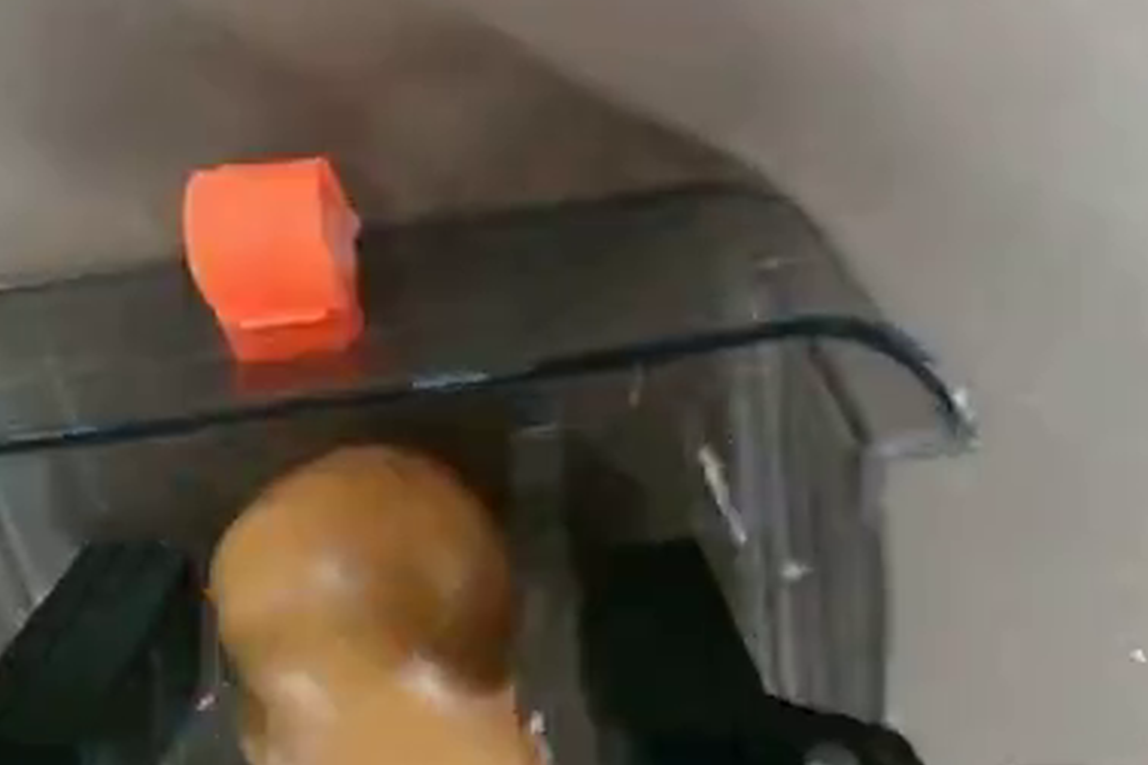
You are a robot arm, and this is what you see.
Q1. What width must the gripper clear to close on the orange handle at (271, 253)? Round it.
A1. Around 0.02 meters.

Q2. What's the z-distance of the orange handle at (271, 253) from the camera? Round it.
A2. Around 0.12 meters.

